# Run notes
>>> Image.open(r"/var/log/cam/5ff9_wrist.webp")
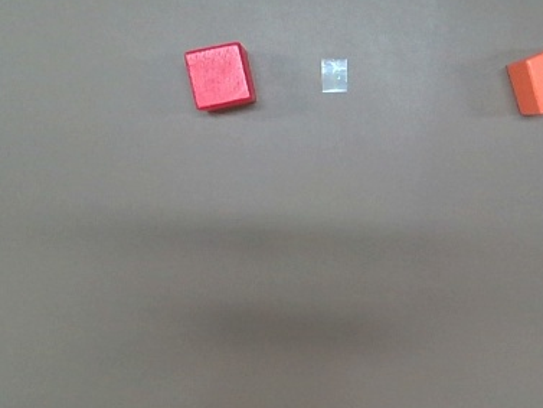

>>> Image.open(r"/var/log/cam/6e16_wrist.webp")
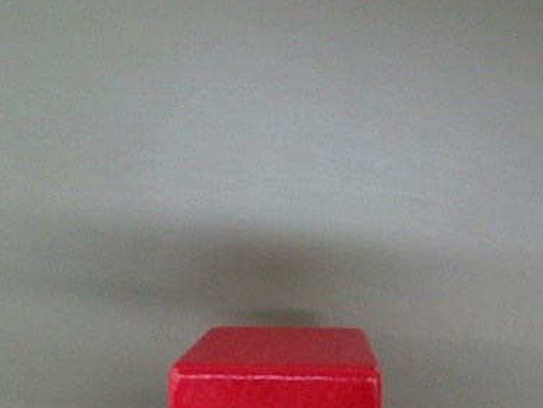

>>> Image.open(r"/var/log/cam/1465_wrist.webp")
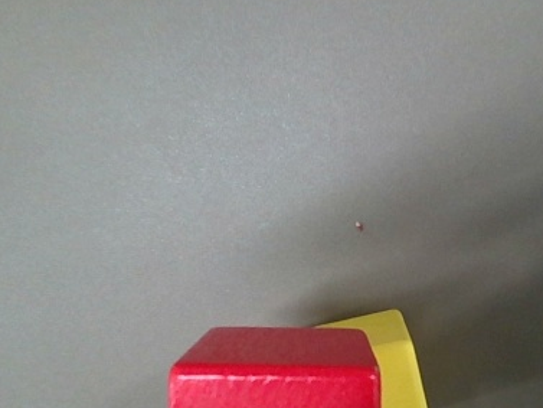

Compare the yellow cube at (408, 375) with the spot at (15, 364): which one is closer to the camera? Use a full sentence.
Looking at the yellow cube at (408, 375) and the spot at (15, 364), what sits nearer the lens is the yellow cube at (408, 375).
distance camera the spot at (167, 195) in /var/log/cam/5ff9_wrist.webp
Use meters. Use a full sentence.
The camera sees the spot at (167, 195) in /var/log/cam/5ff9_wrist.webp at a depth of 0.557 m.
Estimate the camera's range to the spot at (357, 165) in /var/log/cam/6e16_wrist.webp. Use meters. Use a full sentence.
The spot at (357, 165) in /var/log/cam/6e16_wrist.webp sits 0.237 m from the camera.
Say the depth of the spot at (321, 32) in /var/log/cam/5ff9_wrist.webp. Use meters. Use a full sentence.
The spot at (321, 32) in /var/log/cam/5ff9_wrist.webp appears at a camera distance of 0.528 m.
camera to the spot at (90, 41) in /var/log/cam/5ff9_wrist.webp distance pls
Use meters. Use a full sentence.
The distance between the lens and the spot at (90, 41) in /var/log/cam/5ff9_wrist.webp is 0.541 m.
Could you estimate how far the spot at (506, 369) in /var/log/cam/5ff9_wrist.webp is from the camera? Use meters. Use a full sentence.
The camera is separated from the spot at (506, 369) in /var/log/cam/5ff9_wrist.webp by 0.563 m.
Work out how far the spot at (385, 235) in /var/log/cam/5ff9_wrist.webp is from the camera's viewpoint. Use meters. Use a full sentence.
From the look of it, the spot at (385, 235) in /var/log/cam/5ff9_wrist.webp is 0.551 m from the camera.
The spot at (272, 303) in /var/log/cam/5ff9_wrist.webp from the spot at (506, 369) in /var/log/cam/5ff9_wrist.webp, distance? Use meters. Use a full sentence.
The vector from the spot at (272, 303) in /var/log/cam/5ff9_wrist.webp to the spot at (506, 369) in /var/log/cam/5ff9_wrist.webp has a length of 0.258 m.
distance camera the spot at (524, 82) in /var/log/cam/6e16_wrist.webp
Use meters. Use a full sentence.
Looking through the camera, the spot at (524, 82) in /var/log/cam/6e16_wrist.webp is about 0.235 m away.
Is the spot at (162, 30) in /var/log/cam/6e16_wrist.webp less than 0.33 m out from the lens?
Yes.
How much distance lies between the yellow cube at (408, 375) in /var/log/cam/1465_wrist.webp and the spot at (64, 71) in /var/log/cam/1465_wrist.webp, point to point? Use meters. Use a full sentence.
The distance separating the yellow cube at (408, 375) in /var/log/cam/1465_wrist.webp and the spot at (64, 71) in /var/log/cam/1465_wrist.webp is roughly 0.189 m.
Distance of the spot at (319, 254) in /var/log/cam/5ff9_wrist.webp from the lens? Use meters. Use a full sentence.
The camera depth at the spot at (319, 254) in /var/log/cam/5ff9_wrist.webp is 0.557 m.
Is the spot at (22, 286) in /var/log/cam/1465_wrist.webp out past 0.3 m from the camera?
No.
